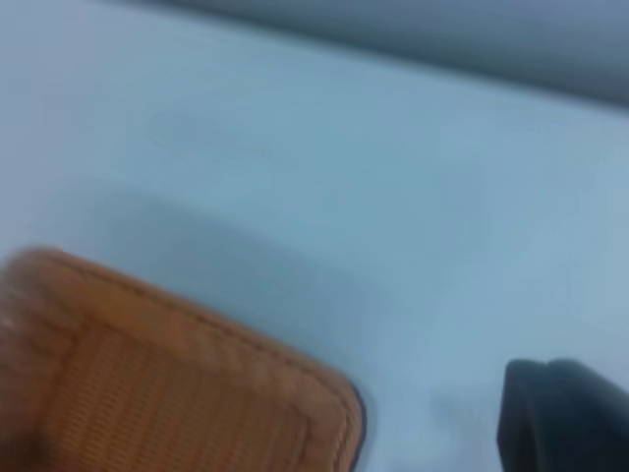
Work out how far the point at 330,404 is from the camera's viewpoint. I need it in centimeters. It's roughly 43.8 cm from the lens.
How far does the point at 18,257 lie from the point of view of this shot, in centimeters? 49.1 cm.
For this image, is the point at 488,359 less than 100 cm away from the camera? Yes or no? yes
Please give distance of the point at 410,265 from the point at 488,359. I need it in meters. Approximately 0.112 m.
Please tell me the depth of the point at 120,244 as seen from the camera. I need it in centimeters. That's 62.7 cm.
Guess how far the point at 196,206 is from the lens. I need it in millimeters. Close to 629 mm.
